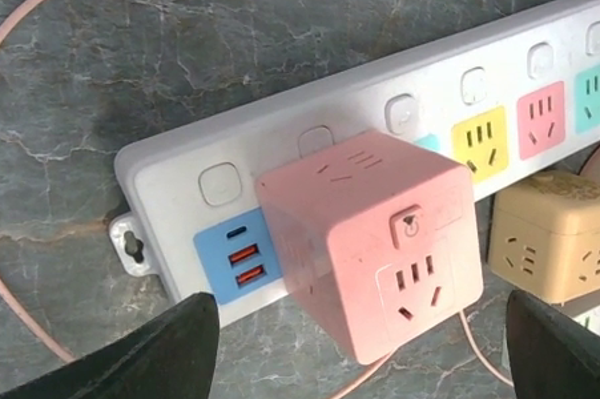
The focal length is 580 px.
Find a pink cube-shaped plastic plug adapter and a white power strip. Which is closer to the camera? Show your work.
Pink cube-shaped plastic plug adapter: pixel (367, 206), depth ≈ 18.4 cm
White power strip: pixel (543, 80), depth ≈ 28.6 cm
Compare the depths: 18.4 < 28.6
Answer: pink cube-shaped plastic plug adapter
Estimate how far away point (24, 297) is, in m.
0.219
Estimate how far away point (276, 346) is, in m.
0.291
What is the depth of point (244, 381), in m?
0.288
